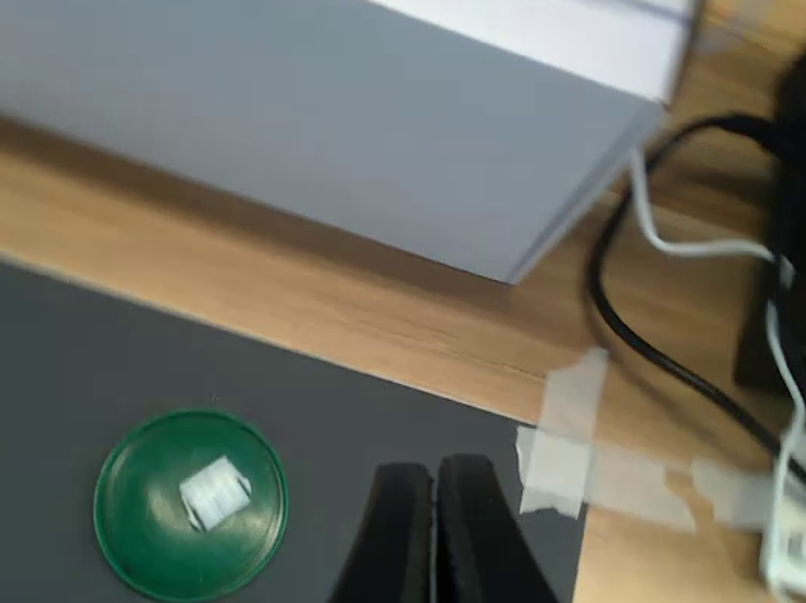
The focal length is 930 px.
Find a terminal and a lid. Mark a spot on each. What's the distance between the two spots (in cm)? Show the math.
Terminal: pixel (216, 490), depth ≈ 44.7 cm
Lid: pixel (144, 553), depth ≈ 43.1 cm
Gap in the image plane ≈ 3.9 cm
Depth gap = 44.7 - 43.1 = 1.6 cm
Distance = sqrt(gap in the image plane^2 + depth gap^2) = sqrt(3.9^2 + 1.6^2) = 4.2 cm
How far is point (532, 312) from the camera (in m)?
0.521
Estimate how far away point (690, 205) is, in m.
0.569
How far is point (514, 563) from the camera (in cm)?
9.0
